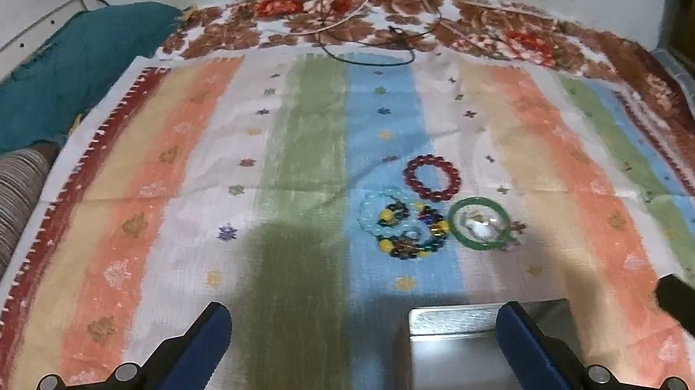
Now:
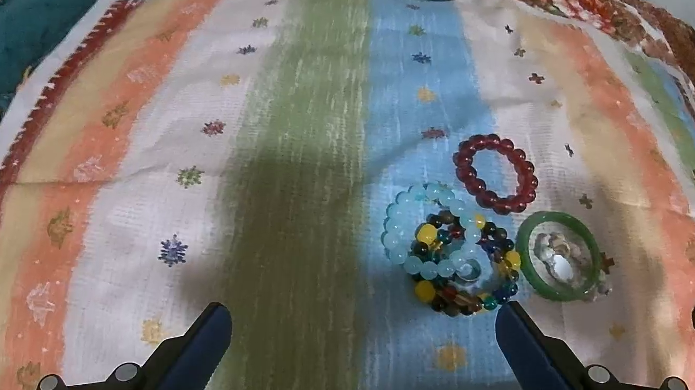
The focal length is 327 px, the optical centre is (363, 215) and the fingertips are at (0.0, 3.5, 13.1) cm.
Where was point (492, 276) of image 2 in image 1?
[430, 237]
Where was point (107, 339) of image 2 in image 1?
[175, 292]
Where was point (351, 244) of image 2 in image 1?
[338, 223]
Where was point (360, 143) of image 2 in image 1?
[343, 167]
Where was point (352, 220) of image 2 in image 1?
[339, 210]
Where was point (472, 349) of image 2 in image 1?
[418, 278]
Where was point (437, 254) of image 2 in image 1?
[393, 225]
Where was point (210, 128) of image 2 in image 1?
[245, 163]
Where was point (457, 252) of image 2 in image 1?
[405, 223]
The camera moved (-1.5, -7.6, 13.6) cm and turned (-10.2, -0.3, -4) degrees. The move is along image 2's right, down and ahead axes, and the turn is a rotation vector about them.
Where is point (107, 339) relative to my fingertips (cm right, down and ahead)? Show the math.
Match in image 1: (175, 292)
Lens distortion: too large to triangulate
Depth by eye: about 15.7 cm
Right of the camera: about -17.3 cm
Down from the camera: about 8.4 cm
Offset = (right, down, depth) - fingertips = (-17.3, 8.4, 15.7) - (0.0, 3.5, 13.1) = (-17.3, 4.9, 2.6) cm
Between the fingers? no
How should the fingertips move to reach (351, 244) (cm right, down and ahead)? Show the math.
Match in image 1: (338, 223)
Lens distortion: small
With the camera's turn undone = (338, 223) rotated by (10.2, 0.3, 4) degrees = (341, 163)
Disparity in y = 163 - 244 = -81 px
Pixels from centre = 163 - 215 = -52 px
Depth = (focal length * move down - pixels from centre * move ahead) / disparity = (327 * (-7.6) - (-52) * 13.6) / (-81) = (-2485.2 - (-707.2)) / (-81) = -1778 / (-81) = 22.0 cm
Right of the camera = (x - centre x) * depth / focal length = (351 - 363) * 22.0 / 327 = -0.8 cm
Down from the camera = (y - centre y) * depth / focal length = (244 - 215) * 22.0 / 327 = 2.0 cm
Offset = (right, down, depth) - fingertips = (-0.8, 2.0, 22.0) - (0.0, 3.5, 13.1) = (-0.8, -1.5, 8.9) cm
Between the fingers? no
